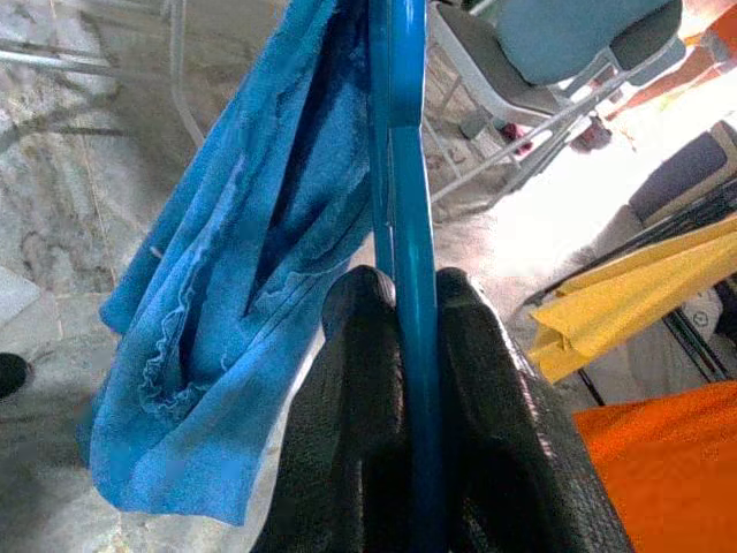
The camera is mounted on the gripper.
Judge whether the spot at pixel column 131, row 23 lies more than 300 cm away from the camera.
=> no
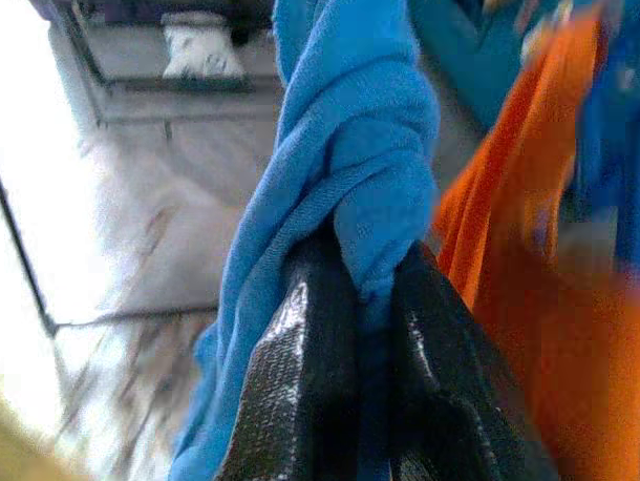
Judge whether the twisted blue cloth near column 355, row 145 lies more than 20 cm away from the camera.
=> no
